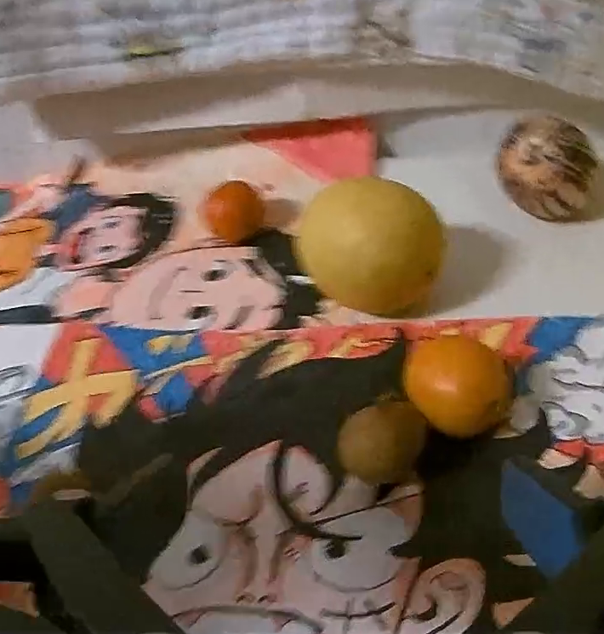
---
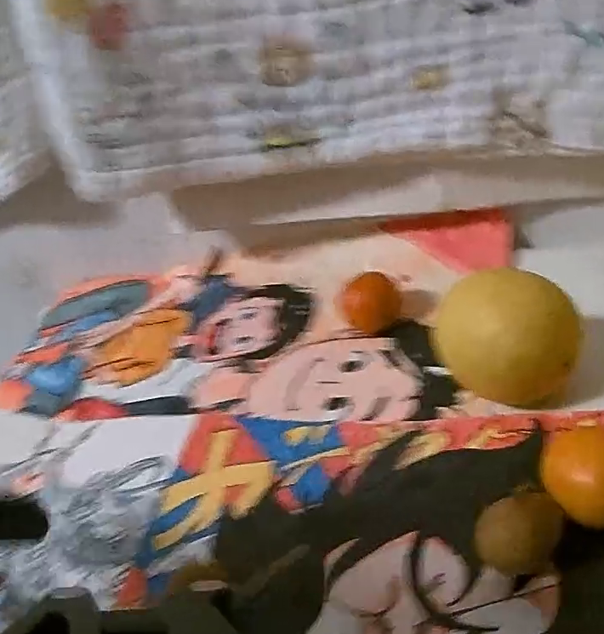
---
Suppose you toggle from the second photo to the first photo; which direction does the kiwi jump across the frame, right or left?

left

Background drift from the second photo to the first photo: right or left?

left

